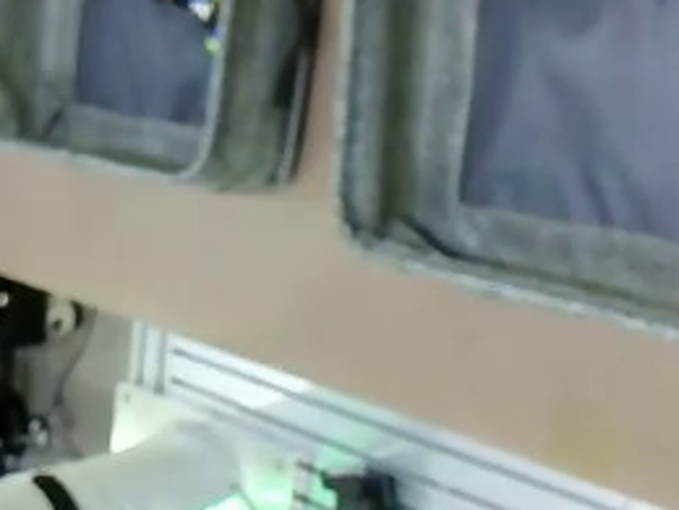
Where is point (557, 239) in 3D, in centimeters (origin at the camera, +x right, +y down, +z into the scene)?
(11.8, -1.0, 51.1)

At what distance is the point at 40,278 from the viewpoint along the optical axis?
0.81 m

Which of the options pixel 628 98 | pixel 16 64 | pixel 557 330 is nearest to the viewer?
pixel 628 98

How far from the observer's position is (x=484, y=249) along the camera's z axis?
1.759 ft

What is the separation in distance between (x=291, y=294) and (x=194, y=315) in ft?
0.31

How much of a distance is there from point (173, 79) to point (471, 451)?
1.171ft

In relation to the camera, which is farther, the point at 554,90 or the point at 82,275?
the point at 82,275

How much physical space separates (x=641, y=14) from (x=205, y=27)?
316 millimetres

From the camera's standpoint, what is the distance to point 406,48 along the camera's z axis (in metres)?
0.53

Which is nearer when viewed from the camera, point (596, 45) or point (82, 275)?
point (596, 45)

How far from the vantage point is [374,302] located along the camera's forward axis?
1.957 ft

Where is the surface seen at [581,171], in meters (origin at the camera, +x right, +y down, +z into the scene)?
(0.130, -0.045, 0.502)

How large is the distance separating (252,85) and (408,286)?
0.499 ft

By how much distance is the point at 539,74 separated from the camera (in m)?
0.51

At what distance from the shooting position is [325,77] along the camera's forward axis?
60.5 cm

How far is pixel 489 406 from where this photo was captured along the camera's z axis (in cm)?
55.0

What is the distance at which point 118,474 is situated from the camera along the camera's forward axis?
798mm

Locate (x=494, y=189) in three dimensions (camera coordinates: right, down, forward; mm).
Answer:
(88, -37, 534)

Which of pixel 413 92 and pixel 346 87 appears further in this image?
pixel 413 92

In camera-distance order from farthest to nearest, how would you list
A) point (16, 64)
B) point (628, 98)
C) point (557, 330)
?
point (16, 64) > point (557, 330) > point (628, 98)

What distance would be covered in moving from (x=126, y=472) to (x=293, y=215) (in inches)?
12.35

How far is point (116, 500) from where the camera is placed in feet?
2.52

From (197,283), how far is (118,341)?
153.4 centimetres
